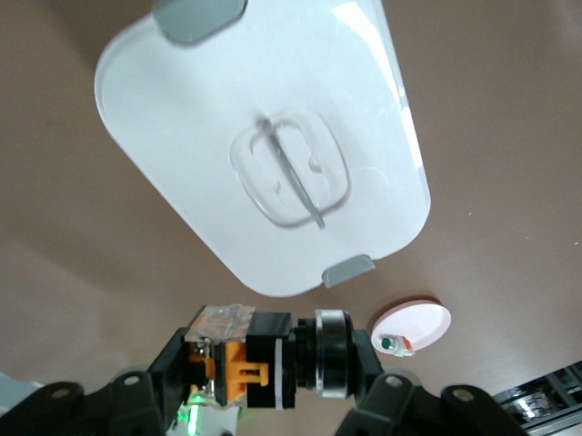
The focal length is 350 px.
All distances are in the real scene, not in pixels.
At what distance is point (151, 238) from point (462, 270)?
591 millimetres

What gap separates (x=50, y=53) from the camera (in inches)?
14.66

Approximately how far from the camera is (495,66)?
0.460 m

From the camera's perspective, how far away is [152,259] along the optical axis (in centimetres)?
56.5

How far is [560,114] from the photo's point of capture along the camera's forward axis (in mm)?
522

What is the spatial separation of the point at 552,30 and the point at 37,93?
625mm

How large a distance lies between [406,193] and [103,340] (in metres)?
0.621

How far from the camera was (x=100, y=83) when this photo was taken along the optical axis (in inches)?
10.20

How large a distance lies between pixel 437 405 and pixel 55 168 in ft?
1.656

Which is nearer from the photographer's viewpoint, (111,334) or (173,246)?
(173,246)

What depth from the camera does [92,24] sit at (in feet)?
1.193

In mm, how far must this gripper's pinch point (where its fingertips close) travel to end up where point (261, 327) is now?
34

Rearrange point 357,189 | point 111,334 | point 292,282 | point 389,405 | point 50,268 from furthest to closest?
1. point 111,334
2. point 50,268
3. point 292,282
4. point 357,189
5. point 389,405

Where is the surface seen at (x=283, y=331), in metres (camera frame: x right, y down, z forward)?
(-0.004, 0.042, 0.134)

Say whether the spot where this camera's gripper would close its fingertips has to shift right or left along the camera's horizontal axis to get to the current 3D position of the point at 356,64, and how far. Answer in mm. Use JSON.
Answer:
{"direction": "right", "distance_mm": 60}

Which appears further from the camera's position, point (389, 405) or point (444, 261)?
point (444, 261)

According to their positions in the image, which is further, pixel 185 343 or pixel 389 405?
pixel 185 343

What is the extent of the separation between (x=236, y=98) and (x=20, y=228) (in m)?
0.417

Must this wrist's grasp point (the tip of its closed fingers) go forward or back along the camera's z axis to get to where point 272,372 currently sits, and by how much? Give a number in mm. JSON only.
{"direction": "back", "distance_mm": 34}

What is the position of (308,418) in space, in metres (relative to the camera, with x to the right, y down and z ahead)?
(0.043, 0.576, 1.027)

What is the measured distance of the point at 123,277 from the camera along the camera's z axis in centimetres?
57.8

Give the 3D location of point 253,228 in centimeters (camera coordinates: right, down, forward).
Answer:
(-4.2, 0.7, 36.9)

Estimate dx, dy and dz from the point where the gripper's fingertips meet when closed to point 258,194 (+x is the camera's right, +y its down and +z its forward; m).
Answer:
(-0.024, -0.089, 0.179)

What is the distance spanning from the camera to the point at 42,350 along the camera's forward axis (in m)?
0.657

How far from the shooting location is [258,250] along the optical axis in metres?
0.389

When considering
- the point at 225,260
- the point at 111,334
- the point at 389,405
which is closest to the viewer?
the point at 389,405

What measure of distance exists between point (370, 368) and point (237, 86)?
0.751 ft
